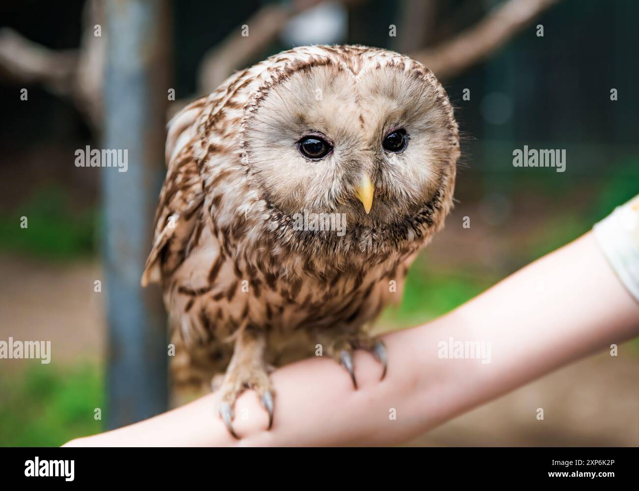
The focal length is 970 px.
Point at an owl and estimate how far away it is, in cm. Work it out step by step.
Pixel: (298, 212)
Edges: (189, 381), (397, 55)
Size in pixels = √((397 - 189)² + (381 - 55)²) = 387 px
Real size ≈ 26.0 cm
Distance from the camera = focal length × real size / size in pixels = 970 × 26.0 / 387 = 65.2 cm
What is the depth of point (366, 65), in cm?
60.4
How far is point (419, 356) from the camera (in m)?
0.676
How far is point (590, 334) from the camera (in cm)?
65.0
